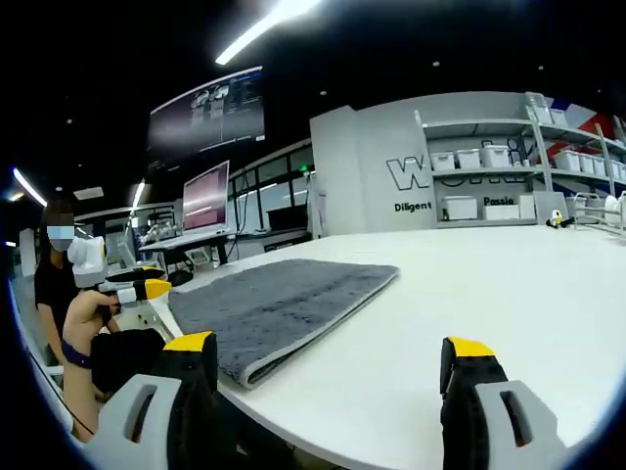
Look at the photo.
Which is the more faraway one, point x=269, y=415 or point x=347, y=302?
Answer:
point x=347, y=302
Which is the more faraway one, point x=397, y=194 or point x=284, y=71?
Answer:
point x=397, y=194
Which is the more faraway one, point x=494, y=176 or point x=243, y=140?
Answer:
point x=494, y=176
